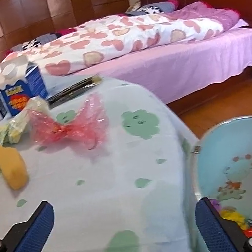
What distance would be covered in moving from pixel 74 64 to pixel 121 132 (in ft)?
2.758

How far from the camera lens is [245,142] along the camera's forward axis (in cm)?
28.0

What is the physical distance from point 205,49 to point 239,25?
26.41 inches

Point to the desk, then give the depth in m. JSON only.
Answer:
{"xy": [124, 161], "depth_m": 0.210}

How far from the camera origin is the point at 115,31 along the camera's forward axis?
1.189 m

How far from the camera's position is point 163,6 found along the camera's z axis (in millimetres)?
2116

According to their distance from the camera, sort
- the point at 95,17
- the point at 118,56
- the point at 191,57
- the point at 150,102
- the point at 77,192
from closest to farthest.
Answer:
1. the point at 77,192
2. the point at 150,102
3. the point at 118,56
4. the point at 191,57
5. the point at 95,17

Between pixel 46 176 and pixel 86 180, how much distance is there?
56 mm

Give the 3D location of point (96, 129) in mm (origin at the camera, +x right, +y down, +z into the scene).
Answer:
(-35, 4, 242)

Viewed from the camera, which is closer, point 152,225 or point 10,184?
point 152,225

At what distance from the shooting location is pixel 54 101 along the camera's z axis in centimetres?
37.4

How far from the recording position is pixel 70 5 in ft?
9.840

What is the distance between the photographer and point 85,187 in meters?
0.192

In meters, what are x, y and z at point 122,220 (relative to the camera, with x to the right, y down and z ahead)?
(-0.002, 0.074, 0.153)

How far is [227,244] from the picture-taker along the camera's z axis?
0.067 metres

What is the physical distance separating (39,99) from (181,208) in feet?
0.844

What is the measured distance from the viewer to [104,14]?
11.020ft

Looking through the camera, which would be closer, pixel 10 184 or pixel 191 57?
pixel 10 184
